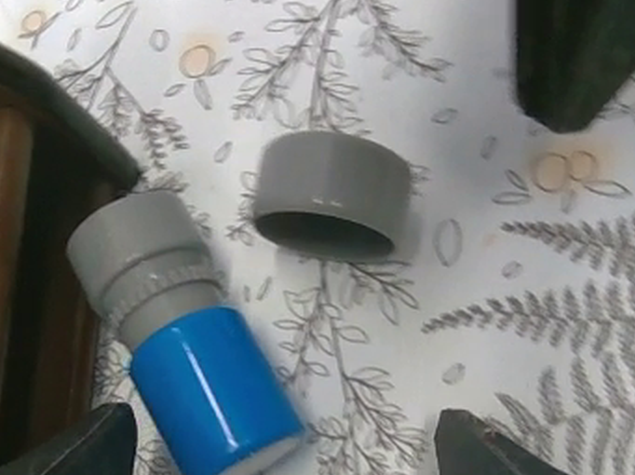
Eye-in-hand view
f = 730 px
The camera's distance to the blue cylinder @ [216, 401] comes out to 142 millimetres.
To grasp the blue cylinder @ [216, 401], the gripper must open about 25 millimetres.
